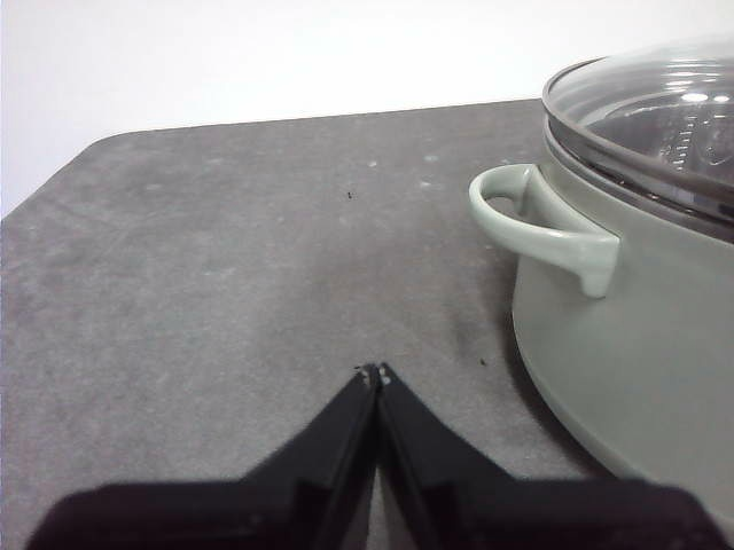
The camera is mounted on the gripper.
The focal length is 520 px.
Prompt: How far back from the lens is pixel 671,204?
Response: Roughly 15.9 centimetres

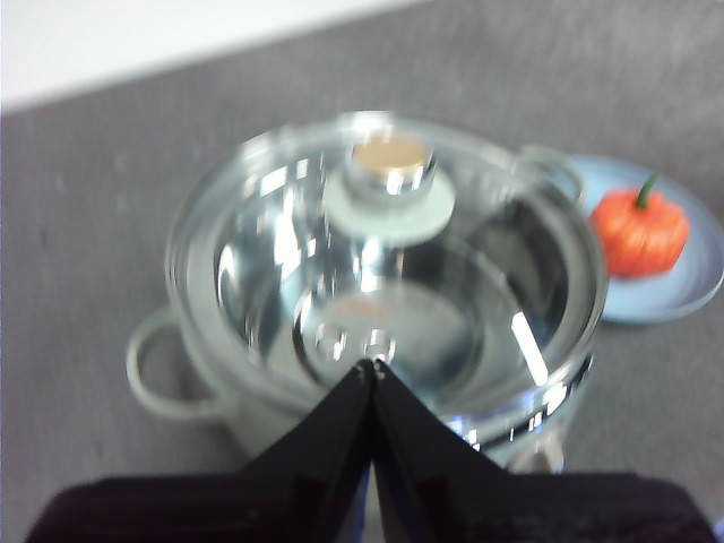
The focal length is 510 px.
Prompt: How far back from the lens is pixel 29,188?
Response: Roughly 55.0 centimetres

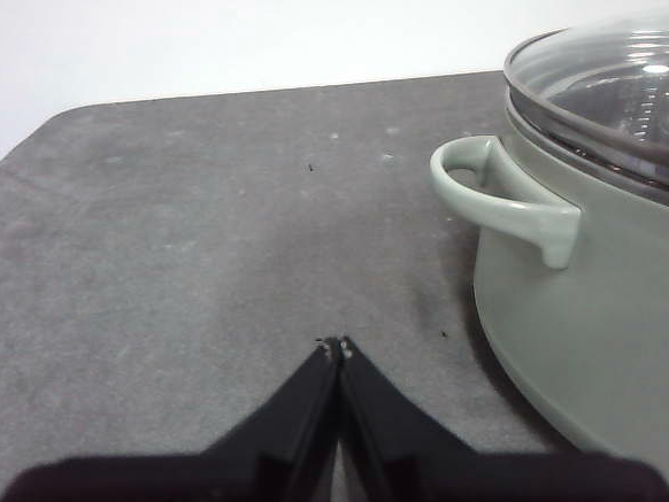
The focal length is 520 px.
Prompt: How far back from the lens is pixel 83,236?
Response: Roughly 43.5 centimetres

